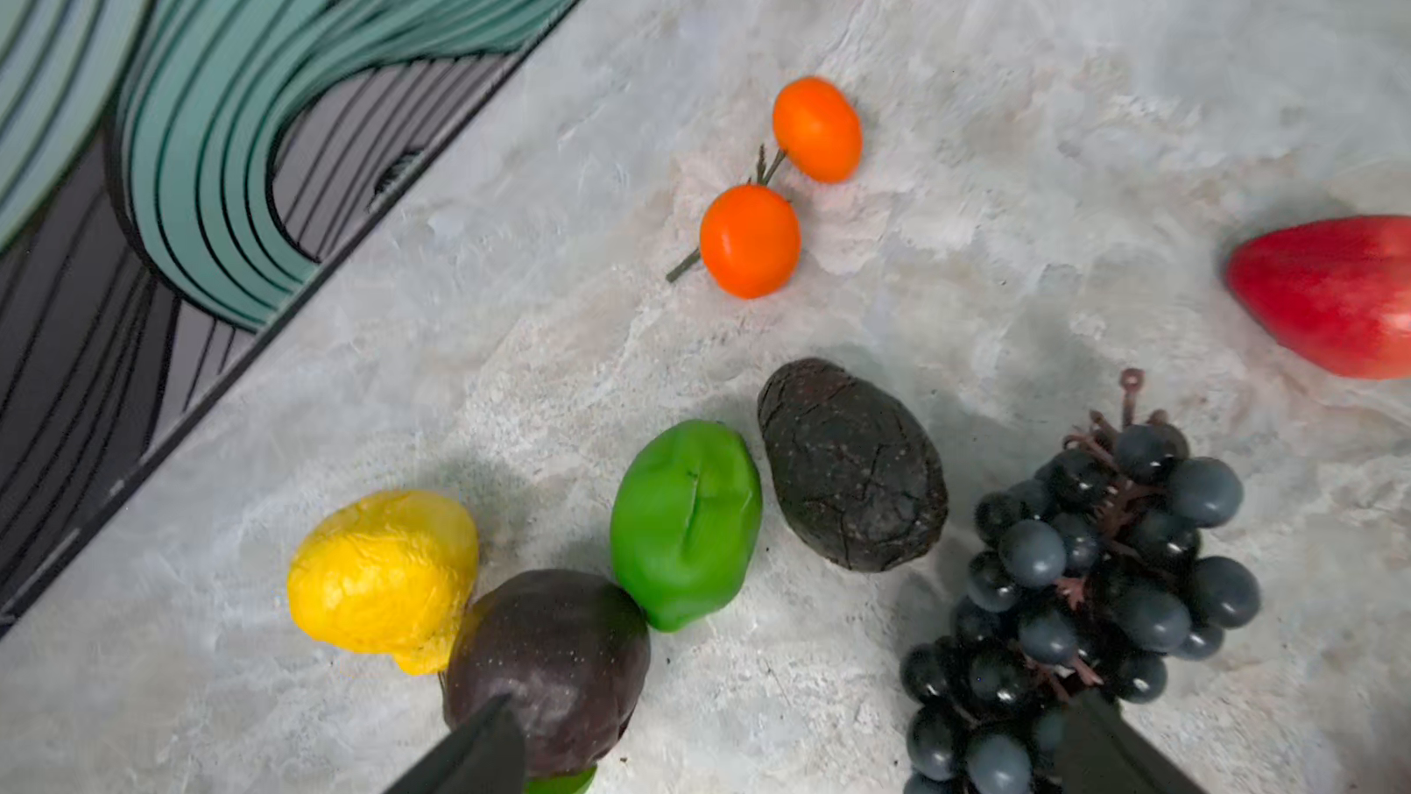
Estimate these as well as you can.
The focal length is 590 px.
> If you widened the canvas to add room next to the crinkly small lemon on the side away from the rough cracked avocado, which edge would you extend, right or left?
left
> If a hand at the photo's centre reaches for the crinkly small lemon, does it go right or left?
left
